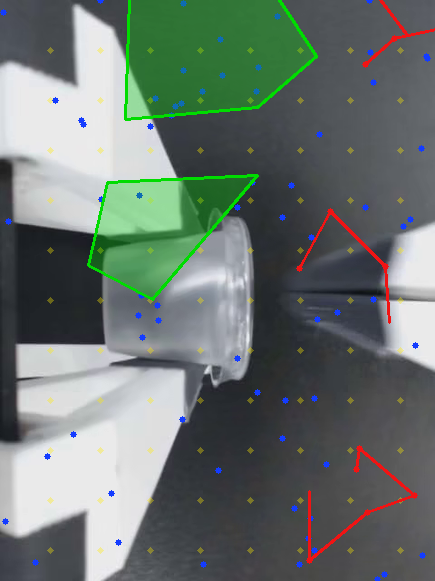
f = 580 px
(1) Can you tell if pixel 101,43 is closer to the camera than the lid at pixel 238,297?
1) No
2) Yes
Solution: 2)
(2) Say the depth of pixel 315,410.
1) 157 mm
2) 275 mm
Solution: 1)
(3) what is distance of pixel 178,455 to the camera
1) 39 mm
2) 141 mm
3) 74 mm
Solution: 2)
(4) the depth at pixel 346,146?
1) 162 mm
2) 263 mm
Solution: 1)
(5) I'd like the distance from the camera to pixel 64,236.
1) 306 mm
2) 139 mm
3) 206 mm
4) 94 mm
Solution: 2)
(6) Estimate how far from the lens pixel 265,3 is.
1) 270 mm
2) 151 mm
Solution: 2)
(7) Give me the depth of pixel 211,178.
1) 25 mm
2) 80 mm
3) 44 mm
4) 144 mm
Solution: 4)
